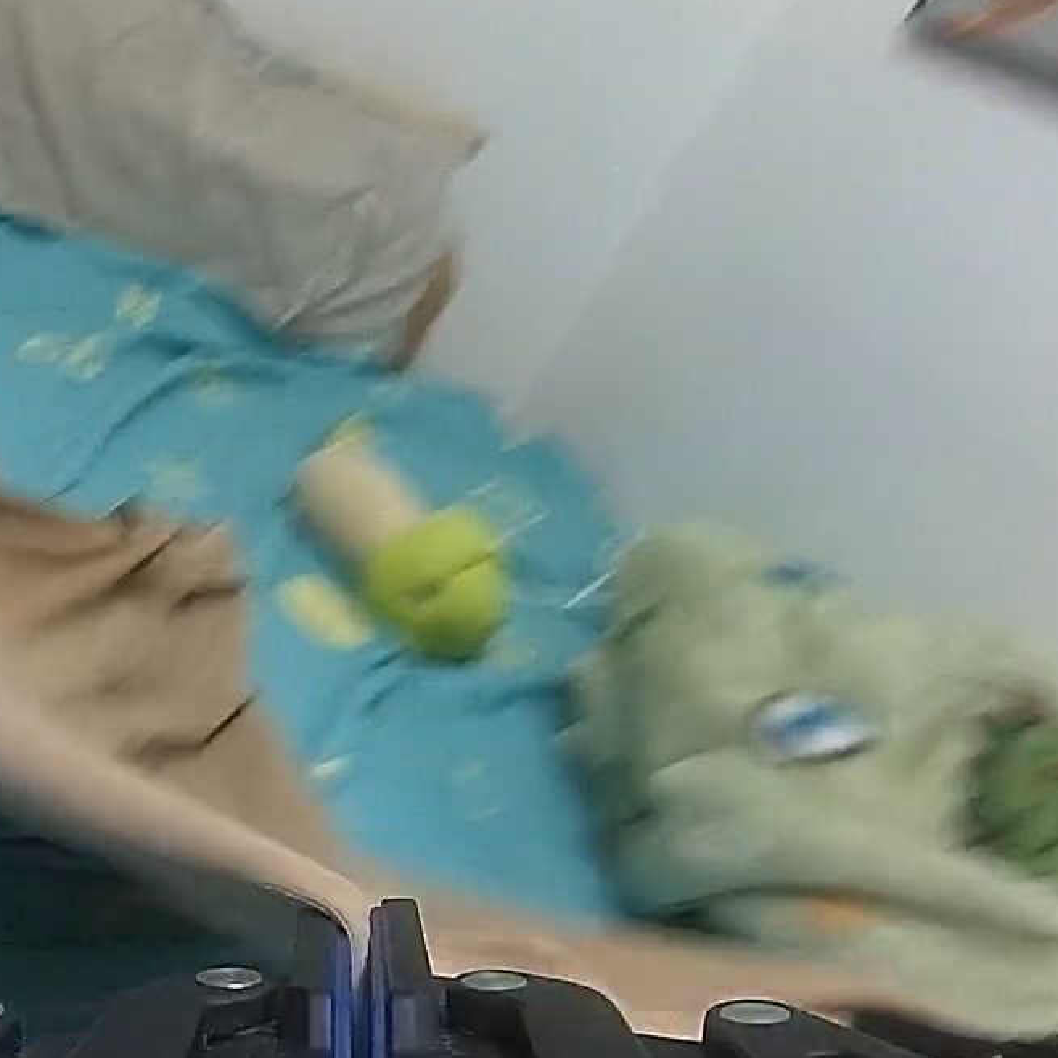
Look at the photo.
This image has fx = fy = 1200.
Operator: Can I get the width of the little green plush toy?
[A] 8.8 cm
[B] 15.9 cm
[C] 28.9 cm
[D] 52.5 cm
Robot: [A]
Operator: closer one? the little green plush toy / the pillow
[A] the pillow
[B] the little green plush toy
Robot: [B]
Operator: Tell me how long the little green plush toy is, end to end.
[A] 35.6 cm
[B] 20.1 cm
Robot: [B]
